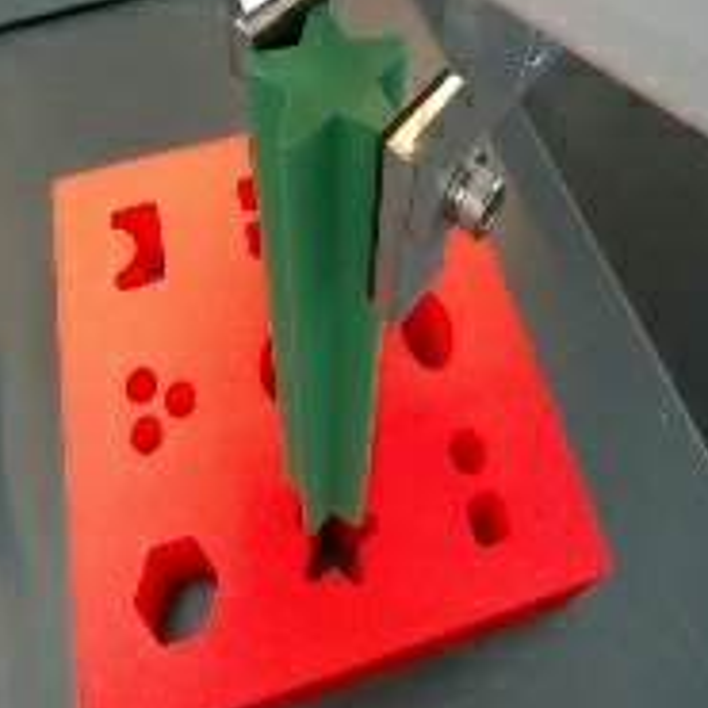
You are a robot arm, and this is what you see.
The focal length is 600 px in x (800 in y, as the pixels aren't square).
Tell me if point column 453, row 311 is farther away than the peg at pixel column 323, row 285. yes
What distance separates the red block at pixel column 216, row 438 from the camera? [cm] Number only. 27.7
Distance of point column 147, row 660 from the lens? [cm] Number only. 23.8
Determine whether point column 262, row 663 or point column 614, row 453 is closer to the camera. point column 262, row 663
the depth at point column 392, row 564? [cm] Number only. 26.4
